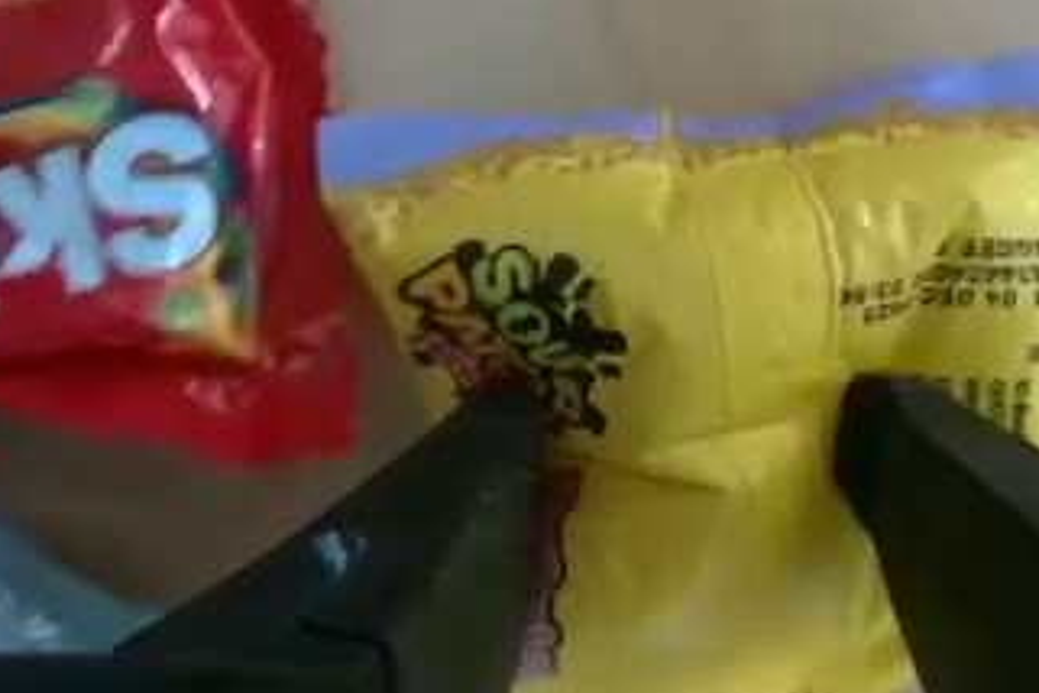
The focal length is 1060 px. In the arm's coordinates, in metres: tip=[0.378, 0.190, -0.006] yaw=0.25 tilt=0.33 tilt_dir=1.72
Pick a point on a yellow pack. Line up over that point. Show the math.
Yellow pack: at (726, 383)
Going straight down, the gripper lands at: (726, 437)
Offset right in the picture ≈ -0.002 m
Offset up in the picture ≈ 0.007 m
Picture right, in the arm's axes = (cos(yaw), sin(yaw)) = (cos(0.25), sin(0.25)) = (0.969, 0.247)
Picture up, in the arm's axes = (-sin(yaw), cos(yaw)) = (-0.247, 0.969)
Move = offset right × picture right + offset up × picture up = -0.002 × (0.969, 0.247) + 0.007 × (-0.247, 0.969) = (-0.004, 0.006) m
New position = tip + move = (0.378, 0.190) + (-0.004, 0.006) = (0.374, 0.196) m
Length of the move = √((-0.004)² + 0.006²) = 0.007 m
Lined up to begin with (within 0.02 m)? 0.007 < 0.02, so yes
